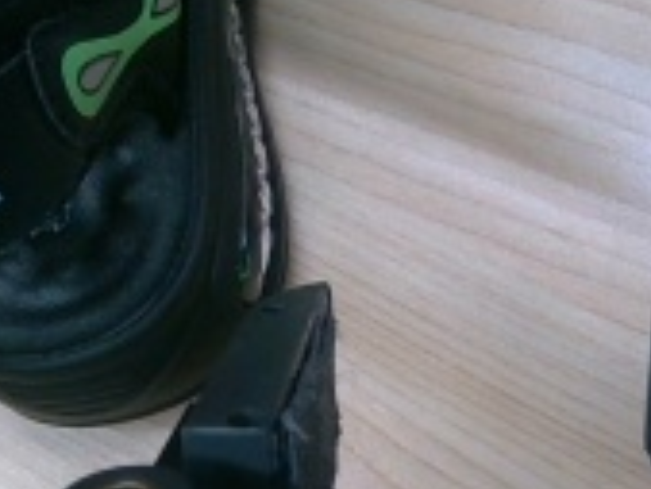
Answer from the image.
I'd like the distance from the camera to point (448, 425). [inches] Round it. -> 7
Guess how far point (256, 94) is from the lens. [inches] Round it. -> 7
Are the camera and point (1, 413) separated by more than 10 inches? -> No.
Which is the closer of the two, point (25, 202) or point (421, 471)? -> point (25, 202)
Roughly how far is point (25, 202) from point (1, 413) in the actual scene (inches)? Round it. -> 3
